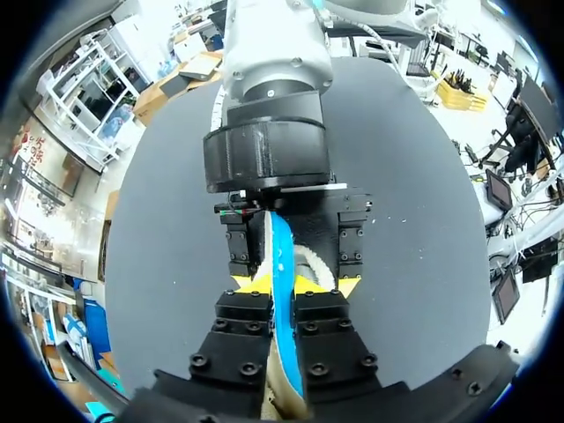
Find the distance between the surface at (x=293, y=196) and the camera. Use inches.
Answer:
From where the picture was taken, the surface at (x=293, y=196) is about 5.3 inches away.
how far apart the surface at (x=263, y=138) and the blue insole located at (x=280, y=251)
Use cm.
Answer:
The segment joining the surface at (x=263, y=138) and the blue insole located at (x=280, y=251) has a length of 6.8 centimetres.
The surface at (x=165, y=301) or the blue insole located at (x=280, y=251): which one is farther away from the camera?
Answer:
Of the surface at (x=165, y=301) and the blue insole located at (x=280, y=251), the more remote from the camera is the surface at (x=165, y=301).
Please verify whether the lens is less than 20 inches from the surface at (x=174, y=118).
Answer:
yes
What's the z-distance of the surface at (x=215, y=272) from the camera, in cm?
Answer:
The surface at (x=215, y=272) sits 20.1 centimetres from the camera.
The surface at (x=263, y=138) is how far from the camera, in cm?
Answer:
From where the picture was taken, the surface at (x=263, y=138) is about 6.7 centimetres away.
